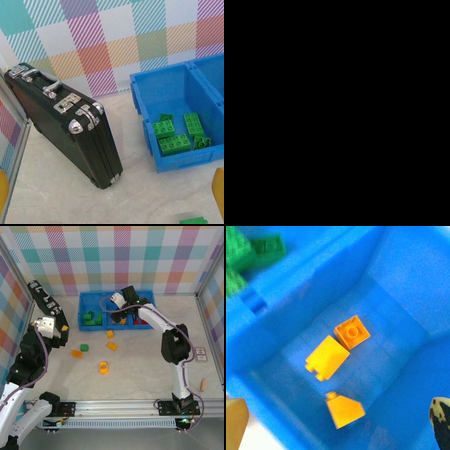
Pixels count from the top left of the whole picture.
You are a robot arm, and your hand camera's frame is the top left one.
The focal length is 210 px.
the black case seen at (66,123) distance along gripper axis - 192 mm
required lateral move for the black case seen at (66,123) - Left
